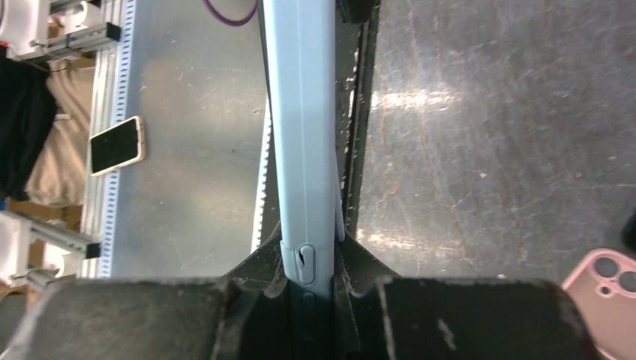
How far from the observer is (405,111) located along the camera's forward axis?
352mm

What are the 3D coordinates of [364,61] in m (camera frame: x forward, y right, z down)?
(0.377, 0.056, -0.140)

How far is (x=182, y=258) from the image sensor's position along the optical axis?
51.7cm

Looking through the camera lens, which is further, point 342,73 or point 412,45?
point 342,73

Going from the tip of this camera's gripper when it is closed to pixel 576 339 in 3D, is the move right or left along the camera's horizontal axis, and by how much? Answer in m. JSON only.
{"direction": "right", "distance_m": 0.027}

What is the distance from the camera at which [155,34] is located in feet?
1.87

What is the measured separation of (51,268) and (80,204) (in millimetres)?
238

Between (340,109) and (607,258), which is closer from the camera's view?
(607,258)

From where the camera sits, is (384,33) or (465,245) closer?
(465,245)

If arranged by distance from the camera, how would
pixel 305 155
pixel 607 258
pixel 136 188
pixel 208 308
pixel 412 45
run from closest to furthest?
1. pixel 208 308
2. pixel 305 155
3. pixel 607 258
4. pixel 412 45
5. pixel 136 188

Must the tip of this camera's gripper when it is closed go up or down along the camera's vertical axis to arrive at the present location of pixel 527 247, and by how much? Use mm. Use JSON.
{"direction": "down", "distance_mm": 44}

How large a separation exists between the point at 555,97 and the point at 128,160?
0.62 m

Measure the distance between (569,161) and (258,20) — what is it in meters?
0.40

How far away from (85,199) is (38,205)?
1.246ft

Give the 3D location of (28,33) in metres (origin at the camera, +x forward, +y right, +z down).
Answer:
(0.714, -0.640, -0.328)

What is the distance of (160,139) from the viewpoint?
552 millimetres

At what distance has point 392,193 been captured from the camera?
1.167 feet

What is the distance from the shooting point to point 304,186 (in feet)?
0.21

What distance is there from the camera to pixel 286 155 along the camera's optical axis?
0.06 meters

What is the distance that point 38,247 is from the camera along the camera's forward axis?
0.75 meters

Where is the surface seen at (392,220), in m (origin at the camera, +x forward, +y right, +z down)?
(0.355, 0.083, 0.043)

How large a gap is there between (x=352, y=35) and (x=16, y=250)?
864mm

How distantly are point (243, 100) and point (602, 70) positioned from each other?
39.7 cm

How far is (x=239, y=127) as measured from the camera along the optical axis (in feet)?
1.53

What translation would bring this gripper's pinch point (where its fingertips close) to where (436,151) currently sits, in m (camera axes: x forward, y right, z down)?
(0.185, 0.126, -0.048)

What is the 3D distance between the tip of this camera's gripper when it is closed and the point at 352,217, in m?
0.24

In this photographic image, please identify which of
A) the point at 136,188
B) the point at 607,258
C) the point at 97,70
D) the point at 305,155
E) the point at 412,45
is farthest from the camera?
the point at 97,70
